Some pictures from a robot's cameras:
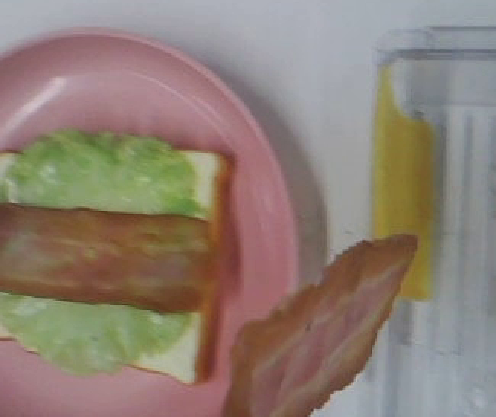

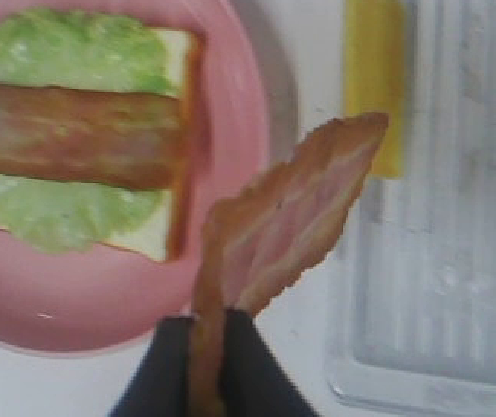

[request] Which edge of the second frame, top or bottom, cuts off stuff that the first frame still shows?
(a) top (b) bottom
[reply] a
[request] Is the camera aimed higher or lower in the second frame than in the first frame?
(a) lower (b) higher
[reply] a
